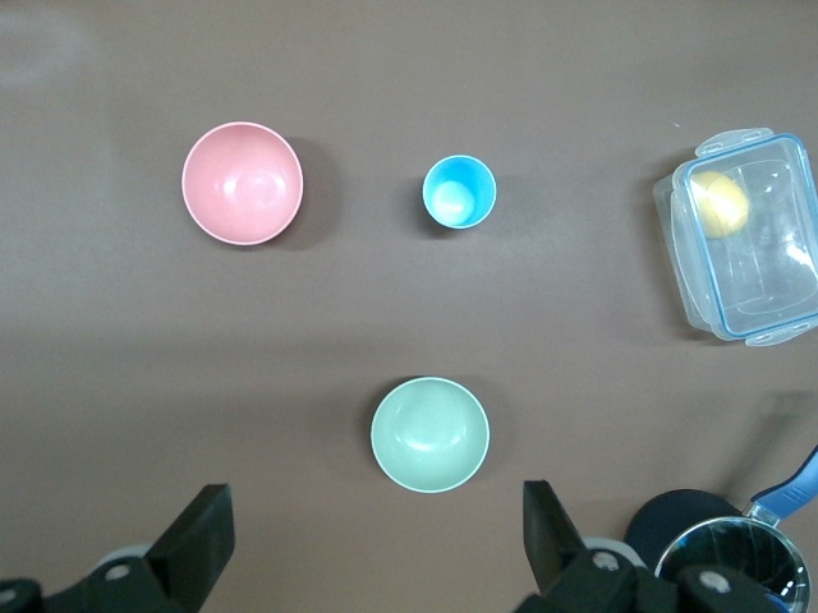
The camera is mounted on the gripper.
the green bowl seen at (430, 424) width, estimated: 0.137 metres
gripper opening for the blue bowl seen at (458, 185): 0.082 metres
